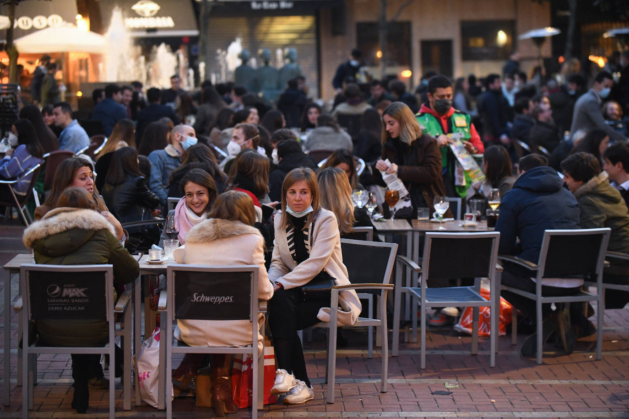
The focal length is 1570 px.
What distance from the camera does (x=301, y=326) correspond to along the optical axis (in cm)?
1020

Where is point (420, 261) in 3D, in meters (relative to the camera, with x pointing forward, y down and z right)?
(14.35, 0.48, 0.97)

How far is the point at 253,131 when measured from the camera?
56.9 ft

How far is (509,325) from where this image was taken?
44.5 feet

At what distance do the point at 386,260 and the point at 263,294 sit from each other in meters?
1.84

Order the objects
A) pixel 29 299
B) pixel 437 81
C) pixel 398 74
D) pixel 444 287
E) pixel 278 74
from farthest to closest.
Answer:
pixel 398 74
pixel 278 74
pixel 437 81
pixel 444 287
pixel 29 299

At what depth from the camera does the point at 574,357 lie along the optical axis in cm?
1221

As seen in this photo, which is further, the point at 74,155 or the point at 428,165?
the point at 74,155

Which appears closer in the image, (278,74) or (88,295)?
(88,295)

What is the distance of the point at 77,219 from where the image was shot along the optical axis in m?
9.14

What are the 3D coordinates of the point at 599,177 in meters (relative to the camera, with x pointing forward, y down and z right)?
(12.73, -0.26, 2.32)

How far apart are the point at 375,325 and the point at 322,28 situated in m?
42.4

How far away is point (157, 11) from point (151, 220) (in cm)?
2540

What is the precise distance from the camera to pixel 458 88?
1350 inches

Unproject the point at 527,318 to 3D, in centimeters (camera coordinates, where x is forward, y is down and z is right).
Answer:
(1361, 95, 185)

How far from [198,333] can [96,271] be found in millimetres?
732

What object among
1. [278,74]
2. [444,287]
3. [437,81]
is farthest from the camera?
[278,74]

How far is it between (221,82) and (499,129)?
71.9 feet

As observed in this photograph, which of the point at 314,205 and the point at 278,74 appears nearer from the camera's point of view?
the point at 314,205

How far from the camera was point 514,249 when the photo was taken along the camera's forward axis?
12625mm

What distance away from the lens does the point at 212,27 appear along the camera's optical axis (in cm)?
5125

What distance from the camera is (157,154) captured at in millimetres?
16500

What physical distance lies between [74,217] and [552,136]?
50.3ft
